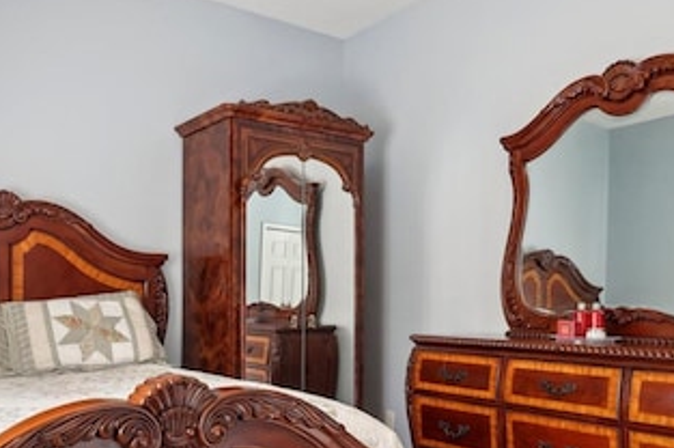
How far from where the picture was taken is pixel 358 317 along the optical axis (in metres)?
3.62

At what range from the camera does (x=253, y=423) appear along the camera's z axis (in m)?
1.42

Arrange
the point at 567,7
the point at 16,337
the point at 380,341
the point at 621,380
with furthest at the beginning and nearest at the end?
the point at 380,341, the point at 567,7, the point at 16,337, the point at 621,380

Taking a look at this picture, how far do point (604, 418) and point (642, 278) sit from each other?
69cm

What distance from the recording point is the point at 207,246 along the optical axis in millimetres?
3369

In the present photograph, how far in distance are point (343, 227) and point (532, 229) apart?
3.17ft

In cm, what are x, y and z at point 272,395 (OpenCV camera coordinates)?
(-14, 37, 145)

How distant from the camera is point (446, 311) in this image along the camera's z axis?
3.57 meters

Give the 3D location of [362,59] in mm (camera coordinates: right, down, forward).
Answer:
(146, -970, 4290)

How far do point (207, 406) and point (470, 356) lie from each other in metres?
1.67

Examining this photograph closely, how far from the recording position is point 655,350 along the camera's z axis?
2233mm

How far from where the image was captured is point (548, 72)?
3.24m

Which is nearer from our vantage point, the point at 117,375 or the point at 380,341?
the point at 117,375

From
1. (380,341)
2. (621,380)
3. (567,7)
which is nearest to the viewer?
(621,380)

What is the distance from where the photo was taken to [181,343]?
3.47m

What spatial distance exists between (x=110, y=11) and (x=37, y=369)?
6.01 ft

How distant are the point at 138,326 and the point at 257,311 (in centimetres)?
57

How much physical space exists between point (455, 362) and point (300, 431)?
1480mm

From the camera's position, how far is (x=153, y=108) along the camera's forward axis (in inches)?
141

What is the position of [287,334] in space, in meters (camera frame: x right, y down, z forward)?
(-0.25, 0.56, 3.40)

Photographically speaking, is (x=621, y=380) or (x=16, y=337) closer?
(x=621, y=380)

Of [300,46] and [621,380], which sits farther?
[300,46]

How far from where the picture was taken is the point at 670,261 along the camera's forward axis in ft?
8.78
